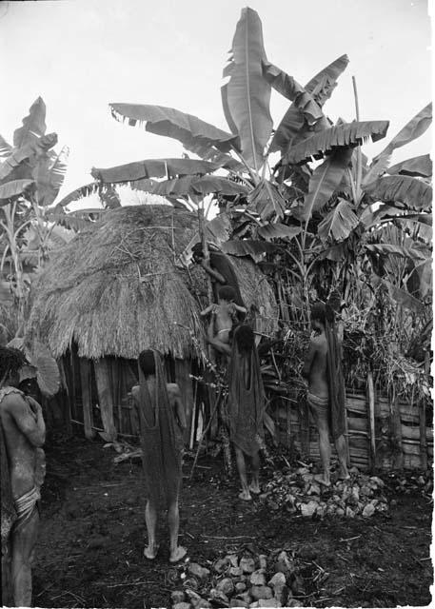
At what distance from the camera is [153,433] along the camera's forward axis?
3773 mm

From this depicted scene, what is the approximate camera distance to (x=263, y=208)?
7.00 metres

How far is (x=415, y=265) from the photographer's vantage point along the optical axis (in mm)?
8234

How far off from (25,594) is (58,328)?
4.18m

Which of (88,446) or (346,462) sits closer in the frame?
(346,462)

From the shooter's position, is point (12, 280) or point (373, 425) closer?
point (373, 425)

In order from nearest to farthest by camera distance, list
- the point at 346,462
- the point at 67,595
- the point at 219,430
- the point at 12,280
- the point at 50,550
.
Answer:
the point at 67,595 < the point at 50,550 < the point at 346,462 < the point at 219,430 < the point at 12,280

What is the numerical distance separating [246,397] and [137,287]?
2.68 meters

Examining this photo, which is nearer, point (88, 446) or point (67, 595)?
point (67, 595)

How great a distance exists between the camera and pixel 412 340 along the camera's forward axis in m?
6.38

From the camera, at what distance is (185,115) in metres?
7.05

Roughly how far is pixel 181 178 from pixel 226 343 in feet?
10.0

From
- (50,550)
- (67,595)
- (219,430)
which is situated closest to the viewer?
(67,595)

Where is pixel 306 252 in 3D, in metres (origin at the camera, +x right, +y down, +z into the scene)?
(1.32, -0.77, 7.28)

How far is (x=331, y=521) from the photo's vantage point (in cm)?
461

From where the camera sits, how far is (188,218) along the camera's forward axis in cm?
881

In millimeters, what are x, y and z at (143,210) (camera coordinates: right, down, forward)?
(-1295, -1636, 8547)

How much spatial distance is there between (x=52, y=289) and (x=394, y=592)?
6.13 m

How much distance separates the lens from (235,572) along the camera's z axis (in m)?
3.77

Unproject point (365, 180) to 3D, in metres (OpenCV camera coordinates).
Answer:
(2.30, -1.93, 7.63)

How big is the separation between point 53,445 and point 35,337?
1601mm

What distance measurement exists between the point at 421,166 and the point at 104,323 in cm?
497

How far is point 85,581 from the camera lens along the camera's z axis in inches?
149
